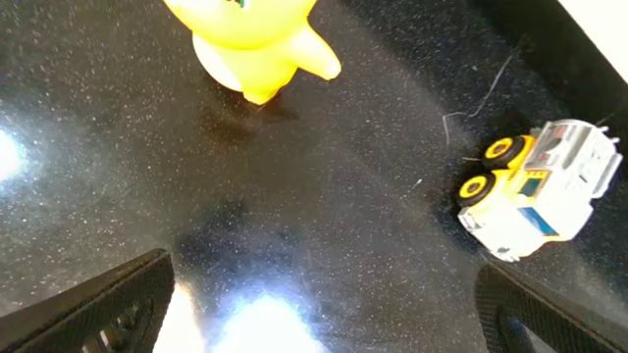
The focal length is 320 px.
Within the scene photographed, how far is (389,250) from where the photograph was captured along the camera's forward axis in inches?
9.54

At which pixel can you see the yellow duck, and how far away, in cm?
(253, 39), 12.4 cm

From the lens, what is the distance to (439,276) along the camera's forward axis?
25.0 centimetres

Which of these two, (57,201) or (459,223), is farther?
(459,223)

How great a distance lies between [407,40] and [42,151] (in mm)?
276

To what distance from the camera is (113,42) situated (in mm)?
209

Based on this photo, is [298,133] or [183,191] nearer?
[183,191]

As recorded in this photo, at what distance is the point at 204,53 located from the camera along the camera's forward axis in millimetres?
178

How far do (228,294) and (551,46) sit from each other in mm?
369

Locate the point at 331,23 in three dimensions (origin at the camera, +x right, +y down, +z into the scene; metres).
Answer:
(0.019, -0.122, 0.251)

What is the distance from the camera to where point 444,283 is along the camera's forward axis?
0.25 m

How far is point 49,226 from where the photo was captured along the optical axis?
0.19 meters

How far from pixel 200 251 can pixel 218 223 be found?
0.071 feet

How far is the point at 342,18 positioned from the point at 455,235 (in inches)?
7.80

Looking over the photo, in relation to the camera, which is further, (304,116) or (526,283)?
(304,116)

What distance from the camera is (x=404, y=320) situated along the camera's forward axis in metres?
0.24

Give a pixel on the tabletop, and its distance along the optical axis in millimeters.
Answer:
[324,196], 234 millimeters

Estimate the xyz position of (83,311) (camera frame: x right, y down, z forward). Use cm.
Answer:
(-4.7, 2.8, 6.6)

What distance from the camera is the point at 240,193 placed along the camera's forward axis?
0.22 metres
